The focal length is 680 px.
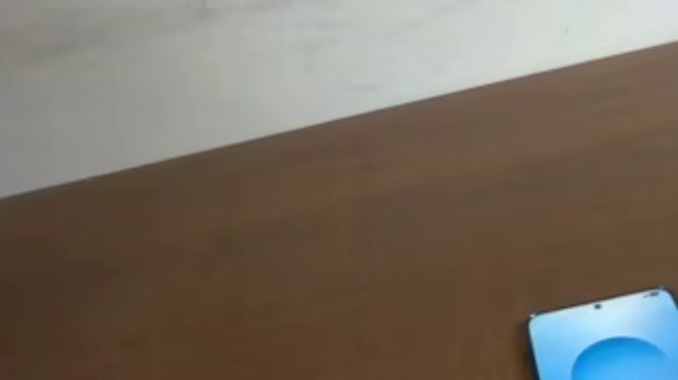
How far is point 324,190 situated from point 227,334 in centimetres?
15.5

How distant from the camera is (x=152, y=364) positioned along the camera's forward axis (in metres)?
0.414

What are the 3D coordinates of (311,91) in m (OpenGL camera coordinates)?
(-0.022, 0.089, -0.630)

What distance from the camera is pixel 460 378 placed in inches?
12.80

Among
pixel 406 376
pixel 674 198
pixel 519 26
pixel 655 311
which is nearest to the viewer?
pixel 655 311

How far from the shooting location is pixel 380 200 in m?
0.495

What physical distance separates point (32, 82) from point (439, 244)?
41.6 centimetres

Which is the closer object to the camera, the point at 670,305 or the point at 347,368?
the point at 670,305

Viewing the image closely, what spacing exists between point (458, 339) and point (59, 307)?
0.955 ft

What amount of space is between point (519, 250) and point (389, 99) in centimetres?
27.0

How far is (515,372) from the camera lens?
1.041 ft

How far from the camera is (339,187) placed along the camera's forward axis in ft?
1.738

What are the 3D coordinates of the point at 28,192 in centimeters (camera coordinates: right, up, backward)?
(-29.0, -0.2, -70.6)

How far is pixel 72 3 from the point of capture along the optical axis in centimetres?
60.9

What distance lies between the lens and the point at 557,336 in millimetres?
315

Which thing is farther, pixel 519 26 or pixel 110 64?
pixel 110 64

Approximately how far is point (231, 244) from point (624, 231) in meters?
0.272

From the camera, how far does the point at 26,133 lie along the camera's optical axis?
0.673m

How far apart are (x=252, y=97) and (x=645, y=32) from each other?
36.0cm

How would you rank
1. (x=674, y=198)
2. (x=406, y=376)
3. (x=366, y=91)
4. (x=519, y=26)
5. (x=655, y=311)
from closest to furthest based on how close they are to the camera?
(x=655, y=311) < (x=406, y=376) < (x=674, y=198) < (x=519, y=26) < (x=366, y=91)

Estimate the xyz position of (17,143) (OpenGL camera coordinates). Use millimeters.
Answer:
(-289, 42, -680)

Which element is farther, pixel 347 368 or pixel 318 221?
pixel 318 221

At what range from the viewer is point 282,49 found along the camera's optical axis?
0.613 metres
